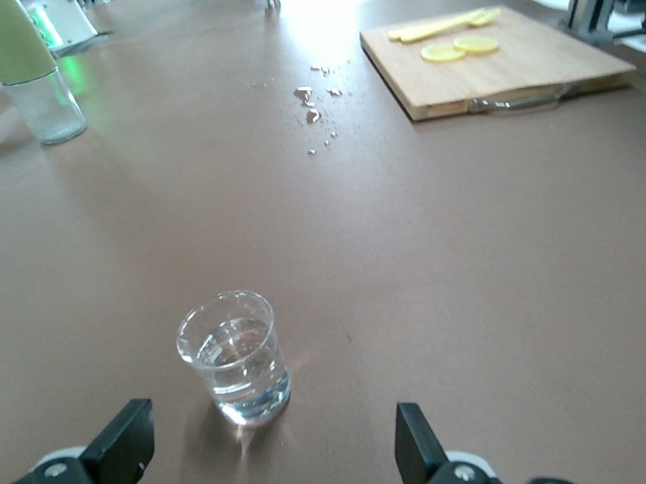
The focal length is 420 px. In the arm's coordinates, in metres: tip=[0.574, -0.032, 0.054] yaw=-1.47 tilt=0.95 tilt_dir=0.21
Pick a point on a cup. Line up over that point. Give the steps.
Cup: at (228, 340)
Where the gripper would land: (303, 467)
Gap right in the image ≈ -0.034 m
Gap up in the image ≈ 0.057 m
Image right, in the arm's axes = (cos(yaw), sin(yaw)) = (cos(-1.47), sin(-1.47)) = (0.101, -0.995)
Image up, in the arm's axes = (-sin(yaw), cos(yaw)) = (0.995, 0.101)
Move = gap right * image right + gap up * image up = -0.034 * (0.101, -0.995) + 0.057 * (0.995, 0.101) = (0.053, 0.040) m
Goal = tip + move = (0.574, -0.032) + (0.053, 0.040) = (0.627, 0.008) m
Distance to move = sqrt(0.053^2 + 0.040^2) = 0.066 m
Lined up to begin with (within 0.02 m)? 0.066 >= 0.02, so no
